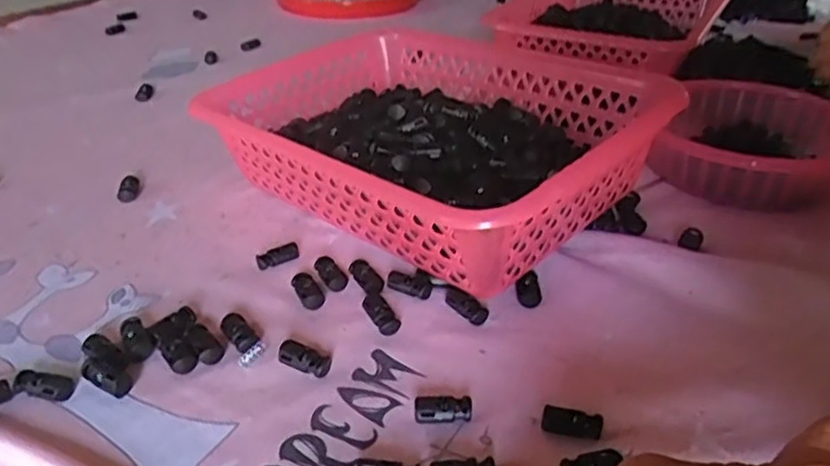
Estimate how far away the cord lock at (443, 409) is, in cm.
33.1
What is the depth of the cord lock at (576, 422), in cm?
32.3
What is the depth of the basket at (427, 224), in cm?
49.7
